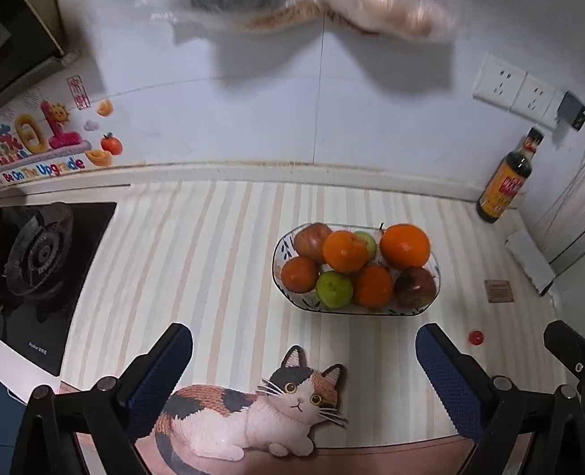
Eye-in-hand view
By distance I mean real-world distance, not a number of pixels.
dist the spot at (208, 58) to the spot at (520, 340)?
73.1 centimetres
Which object has the greater depth, the spot at (417, 371) or the spot at (129, 236)?
The spot at (129, 236)
In terms of distance from the camera, does the spot at (520, 340) exceed the spot at (269, 452)? Return a boolean.
True
Measure the spot at (215, 433) to the spot at (266, 214), straight line.
38.5 centimetres
Check if the spot at (266, 214) is closer to camera than the spot at (208, 58). Return a boolean.
False
What is the depth value of the spot at (215, 433)?
29.7 centimetres
